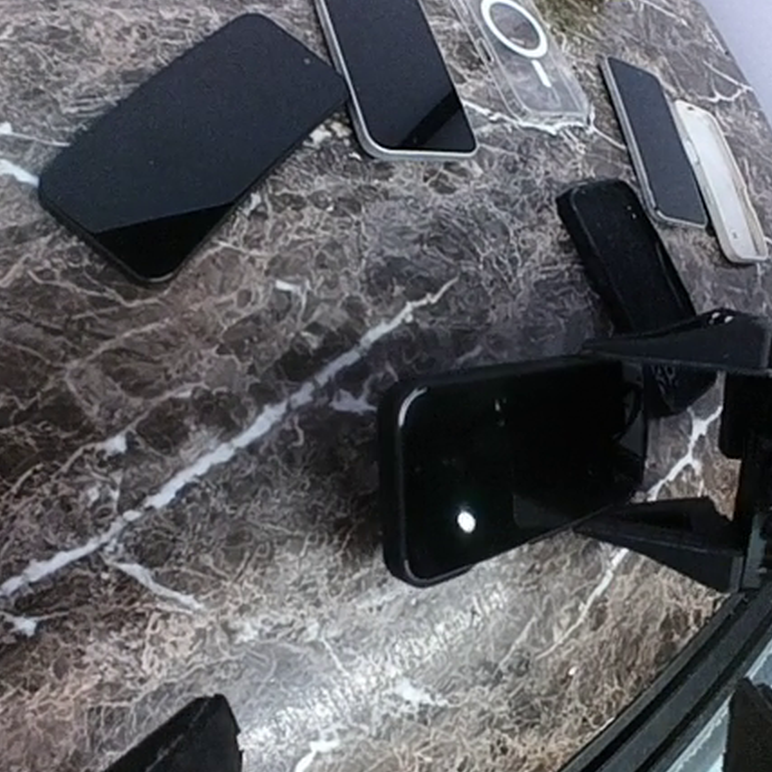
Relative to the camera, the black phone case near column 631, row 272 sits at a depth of 0.376 metres.
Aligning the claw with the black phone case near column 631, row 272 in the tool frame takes 0.098 metres to the right and 0.011 metres up.
